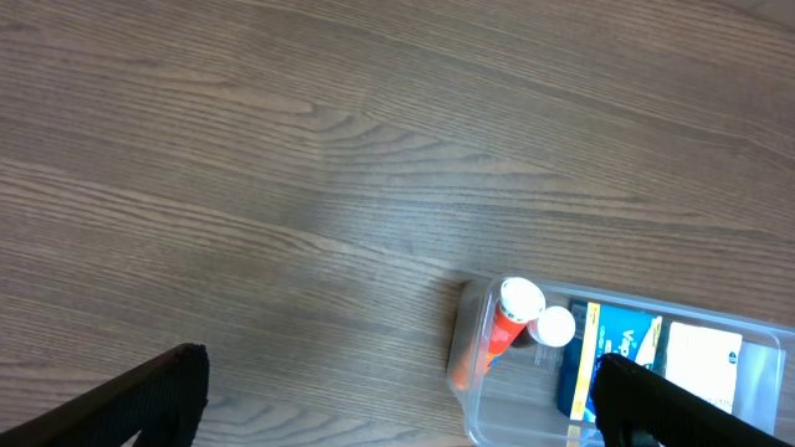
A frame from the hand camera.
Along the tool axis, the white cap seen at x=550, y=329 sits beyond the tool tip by 16 centimeters.
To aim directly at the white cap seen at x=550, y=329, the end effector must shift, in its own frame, down.
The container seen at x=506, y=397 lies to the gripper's right.
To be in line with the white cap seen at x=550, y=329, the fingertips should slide 11 centimeters right.
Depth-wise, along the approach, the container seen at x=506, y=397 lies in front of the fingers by 22 centimeters.
